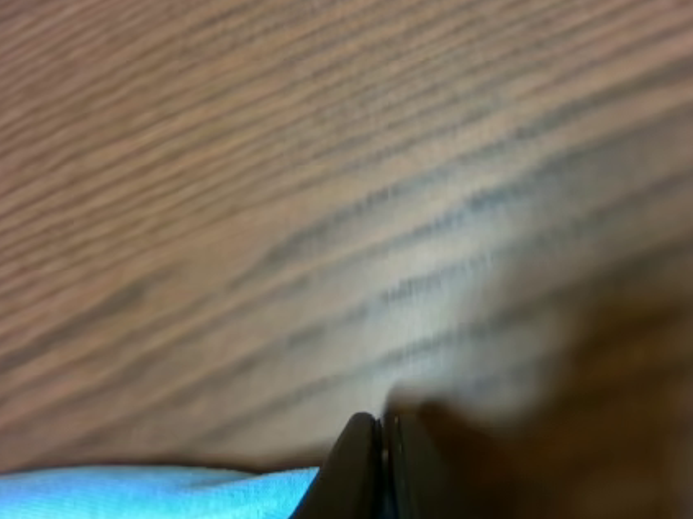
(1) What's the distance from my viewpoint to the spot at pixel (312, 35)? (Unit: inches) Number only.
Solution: 4.6
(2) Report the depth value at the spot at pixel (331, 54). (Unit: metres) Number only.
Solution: 0.115
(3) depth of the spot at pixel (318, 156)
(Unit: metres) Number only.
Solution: 0.114
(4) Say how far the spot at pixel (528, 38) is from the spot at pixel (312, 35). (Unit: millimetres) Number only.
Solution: 46
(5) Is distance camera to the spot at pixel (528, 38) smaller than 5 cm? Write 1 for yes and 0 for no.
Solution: 0
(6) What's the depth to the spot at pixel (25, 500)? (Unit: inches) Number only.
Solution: 5.0
